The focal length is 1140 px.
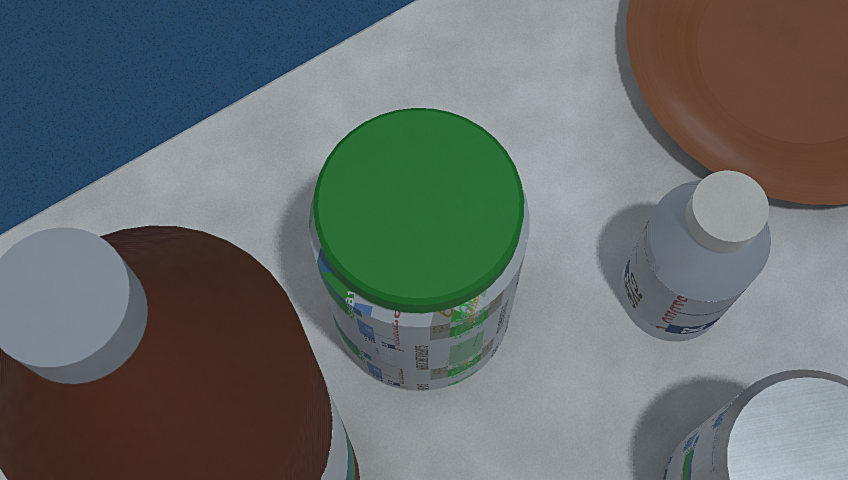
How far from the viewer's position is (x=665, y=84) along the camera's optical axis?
579mm

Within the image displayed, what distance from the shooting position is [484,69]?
1.965 ft

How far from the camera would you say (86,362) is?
23.3 cm

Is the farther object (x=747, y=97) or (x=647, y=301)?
(x=747, y=97)

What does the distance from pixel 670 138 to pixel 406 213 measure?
0.704 feet

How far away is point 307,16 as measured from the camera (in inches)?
57.03

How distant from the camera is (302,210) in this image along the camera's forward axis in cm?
57.4

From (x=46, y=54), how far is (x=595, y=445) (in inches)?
43.54

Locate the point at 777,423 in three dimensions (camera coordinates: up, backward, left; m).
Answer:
(-0.068, -0.427, -0.132)

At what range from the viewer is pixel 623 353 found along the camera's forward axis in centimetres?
54.8

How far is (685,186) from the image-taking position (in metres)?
0.484

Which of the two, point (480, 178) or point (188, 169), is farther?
point (188, 169)

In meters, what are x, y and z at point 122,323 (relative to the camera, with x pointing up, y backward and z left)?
(-0.017, -0.234, 0.062)

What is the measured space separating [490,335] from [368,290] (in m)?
0.092

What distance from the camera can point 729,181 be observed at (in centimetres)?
45.3

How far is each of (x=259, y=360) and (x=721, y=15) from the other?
15.76 inches

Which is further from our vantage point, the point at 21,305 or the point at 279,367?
the point at 279,367
